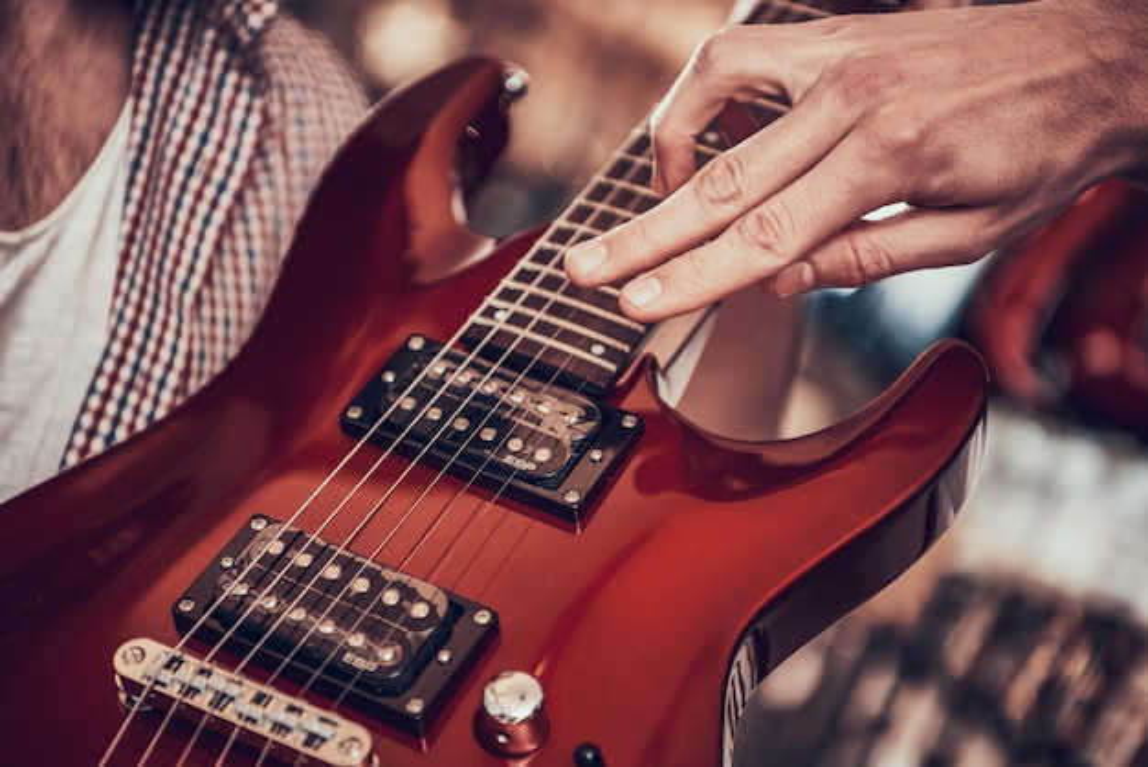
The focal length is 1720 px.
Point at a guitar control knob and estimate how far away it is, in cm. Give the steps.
Pixel: (512, 714)
Opposite edges: (507, 755), (518, 672)
Apparent size = sqrt((518 - 507)^2 + (755 - 672)^2) = 84 px
Real size: about 2.3 cm
Distance from the camera = focal length * real size / apparent size = 1720 * 2.3 / 84 = 47.1 cm
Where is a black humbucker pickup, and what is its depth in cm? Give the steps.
Pixel: (338, 621)
Opposite edges: (198, 577), (466, 665)
Apparent size = sqrt((466 - 198)^2 + (665 - 577)^2) = 282 px
Real size: about 8.2 cm
Distance from the camera = focal length * real size / apparent size = 1720 * 8.2 / 282 = 50.0 cm
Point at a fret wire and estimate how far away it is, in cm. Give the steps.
Pixel: (549, 344)
Opposite edges: (472, 318), (617, 367)
Apparent size = sqrt((617 - 472)^2 + (367 - 318)^2) = 153 px
Real size: about 5.2 cm
Distance from the camera = focal length * real size / apparent size = 1720 * 5.2 / 153 = 58.5 cm
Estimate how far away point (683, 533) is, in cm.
52.7
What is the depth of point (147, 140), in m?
0.750
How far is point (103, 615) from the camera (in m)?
0.508
